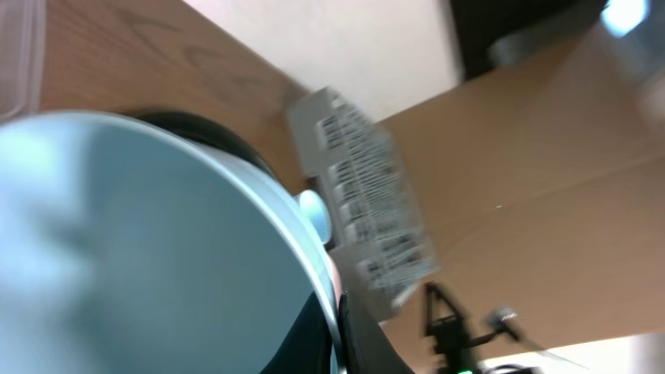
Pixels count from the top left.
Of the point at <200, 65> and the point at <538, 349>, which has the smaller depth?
The point at <200, 65>.
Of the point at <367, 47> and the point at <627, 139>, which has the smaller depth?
The point at <367, 47>.
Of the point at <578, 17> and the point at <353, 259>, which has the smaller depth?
The point at <353, 259>.
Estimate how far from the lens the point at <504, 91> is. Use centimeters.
~104.0 centimetres.
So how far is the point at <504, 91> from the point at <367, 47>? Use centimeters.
~52.9 centimetres.
